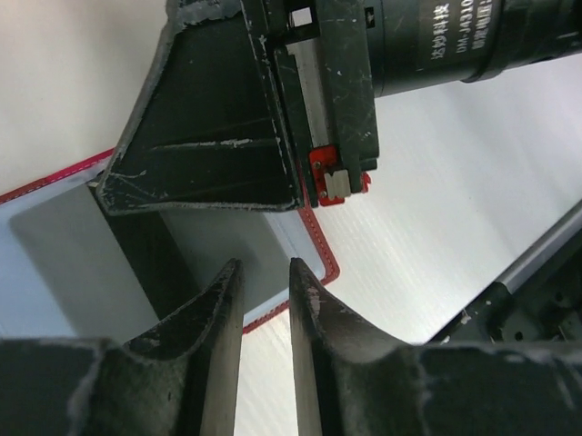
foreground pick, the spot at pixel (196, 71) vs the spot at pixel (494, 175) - the spot at pixel (196, 71)
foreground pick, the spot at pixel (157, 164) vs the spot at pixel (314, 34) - the spot at pixel (314, 34)
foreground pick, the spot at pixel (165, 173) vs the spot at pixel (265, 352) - the spot at pixel (165, 173)
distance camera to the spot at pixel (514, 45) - 10.3 cm
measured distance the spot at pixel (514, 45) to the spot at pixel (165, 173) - 11.1 cm
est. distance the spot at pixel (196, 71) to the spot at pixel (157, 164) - 3.8 cm
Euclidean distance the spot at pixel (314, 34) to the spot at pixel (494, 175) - 19.4 cm
